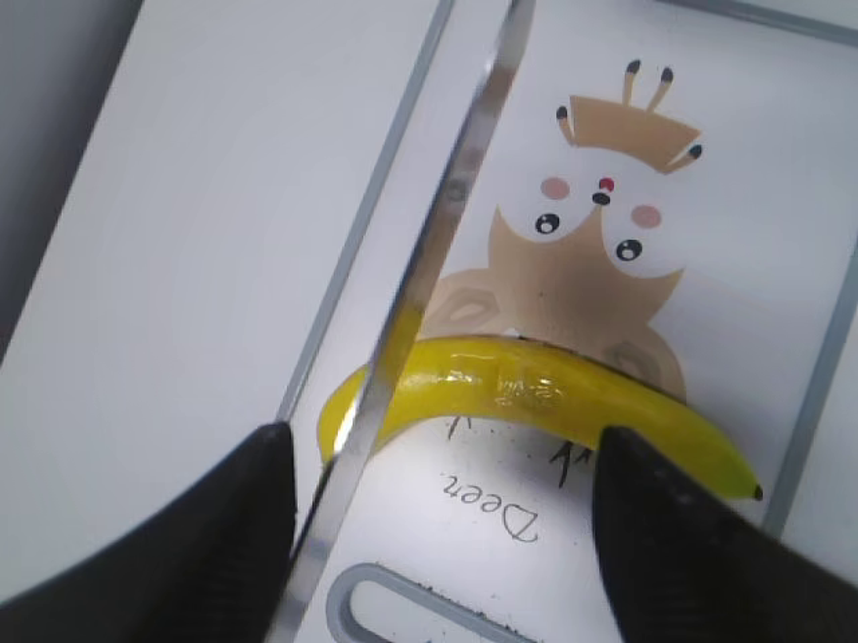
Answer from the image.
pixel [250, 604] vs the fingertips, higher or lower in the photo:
Lower.
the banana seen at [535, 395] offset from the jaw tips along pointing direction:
14 centimetres.
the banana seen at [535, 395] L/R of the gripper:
Right.
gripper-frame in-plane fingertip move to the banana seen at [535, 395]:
Right 4 centimetres and down 6 centimetres.
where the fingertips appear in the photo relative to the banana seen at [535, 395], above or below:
Below.
